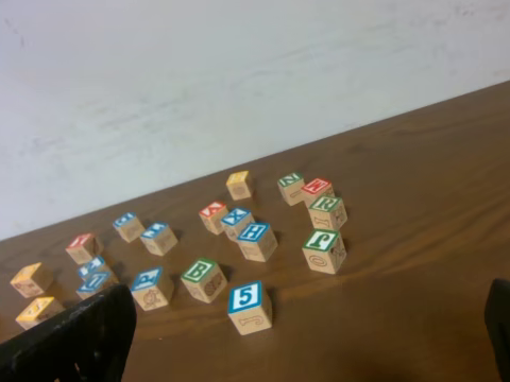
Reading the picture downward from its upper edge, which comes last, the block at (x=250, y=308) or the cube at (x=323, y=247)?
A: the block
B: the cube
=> A
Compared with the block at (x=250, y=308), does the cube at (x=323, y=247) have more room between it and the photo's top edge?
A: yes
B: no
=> B
